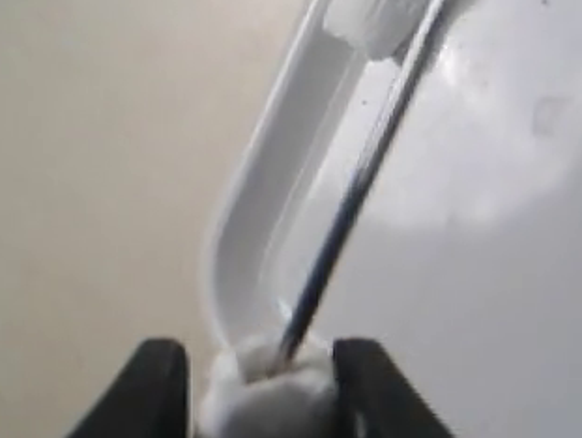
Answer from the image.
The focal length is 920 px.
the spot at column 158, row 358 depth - 11 cm
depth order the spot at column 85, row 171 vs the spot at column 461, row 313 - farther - the spot at column 85, row 171
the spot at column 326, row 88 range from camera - 23 cm
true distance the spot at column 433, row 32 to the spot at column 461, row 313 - 6 cm
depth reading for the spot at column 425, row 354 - 21 cm
